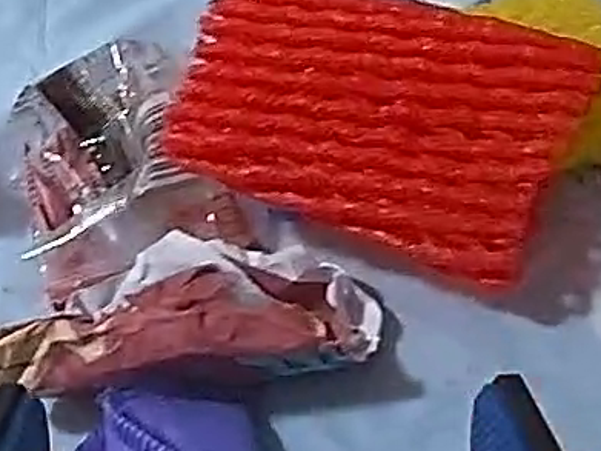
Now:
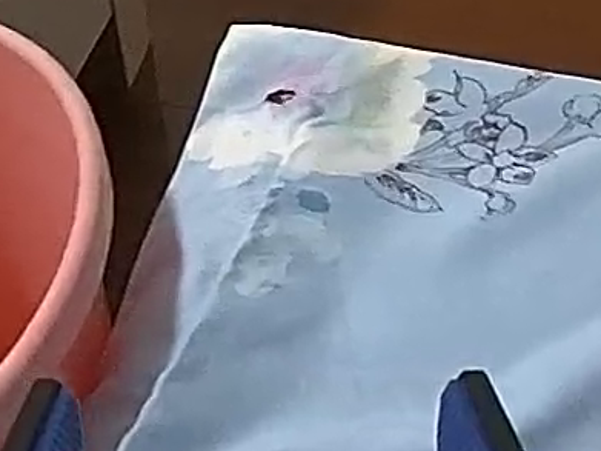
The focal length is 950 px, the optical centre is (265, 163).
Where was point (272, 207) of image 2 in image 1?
out of view
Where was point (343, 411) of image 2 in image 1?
out of view
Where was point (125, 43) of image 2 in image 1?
out of view
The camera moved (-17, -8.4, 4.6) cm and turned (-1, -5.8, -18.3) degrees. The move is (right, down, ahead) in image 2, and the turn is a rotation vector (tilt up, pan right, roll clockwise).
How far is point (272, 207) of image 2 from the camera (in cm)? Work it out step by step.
Same point in image 1: out of view, so can't triangulate
Depth by eye ≈ 28.8 cm
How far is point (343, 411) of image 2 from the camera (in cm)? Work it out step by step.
Same point in image 1: out of view, so can't triangulate
Depth by eye ≈ 24.3 cm
